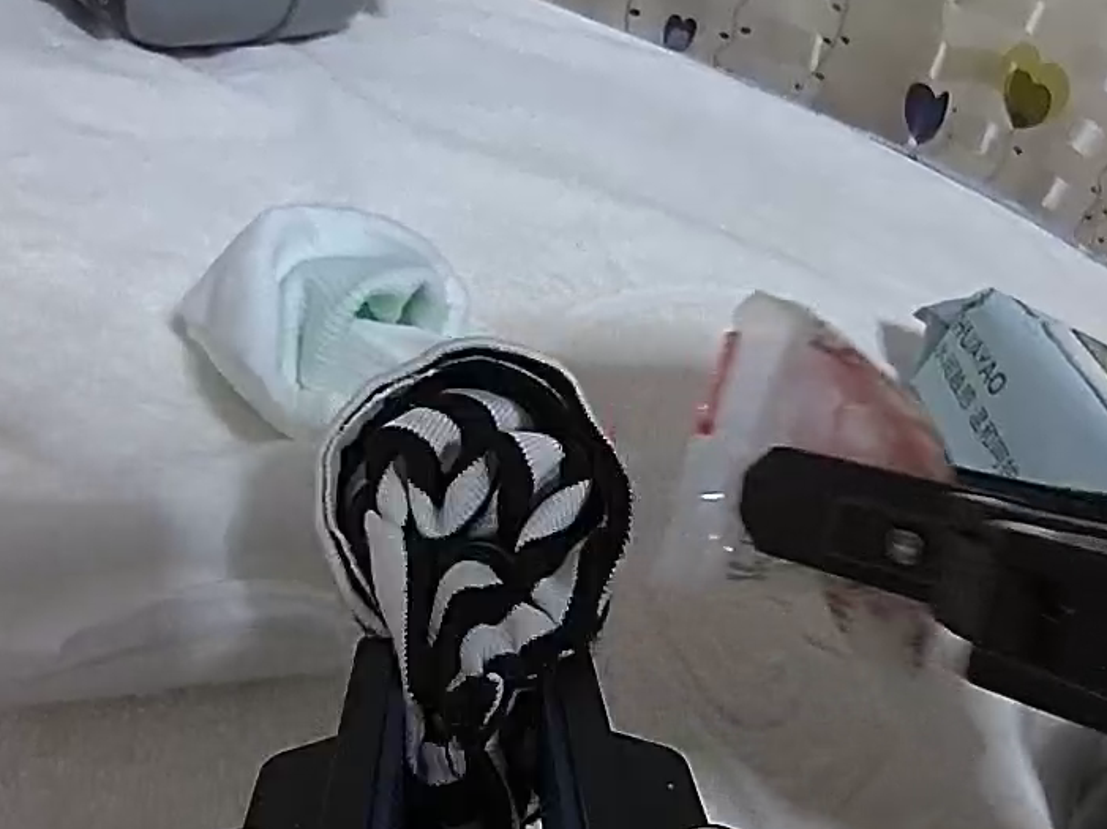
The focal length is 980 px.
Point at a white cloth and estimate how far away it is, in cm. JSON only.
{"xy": [319, 299], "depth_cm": 19.7}
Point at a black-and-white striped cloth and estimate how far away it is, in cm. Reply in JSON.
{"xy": [477, 490], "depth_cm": 12.5}
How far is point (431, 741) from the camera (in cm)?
10.4
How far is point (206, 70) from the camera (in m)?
0.344
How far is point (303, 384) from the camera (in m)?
0.198
